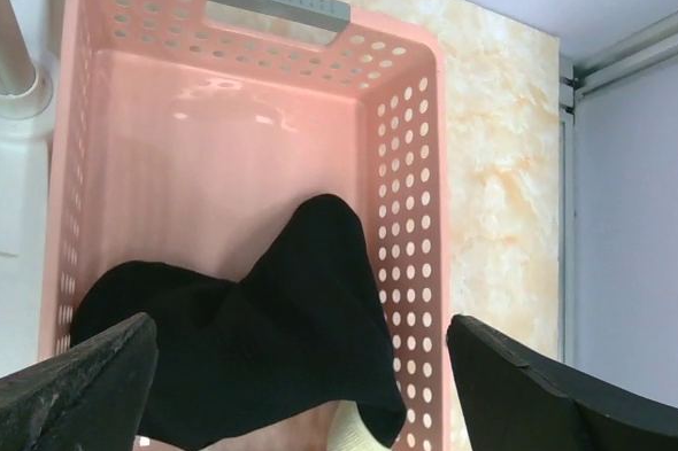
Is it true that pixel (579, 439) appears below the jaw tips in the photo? Yes.
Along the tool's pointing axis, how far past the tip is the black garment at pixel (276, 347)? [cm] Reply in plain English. Moving straight along its axis, the tool tip reaches the level of the black garment at pixel (276, 347) after 4.6 cm.
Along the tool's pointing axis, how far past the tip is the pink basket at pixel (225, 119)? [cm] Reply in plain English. Moving straight along its axis, the tool tip reaches the level of the pink basket at pixel (225, 119) after 20.3 cm.
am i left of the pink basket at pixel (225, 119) No.
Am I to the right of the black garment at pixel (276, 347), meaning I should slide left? Yes.
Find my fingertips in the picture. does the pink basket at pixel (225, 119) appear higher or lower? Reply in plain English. In the picture, the pink basket at pixel (225, 119) appears higher than the fingertips.
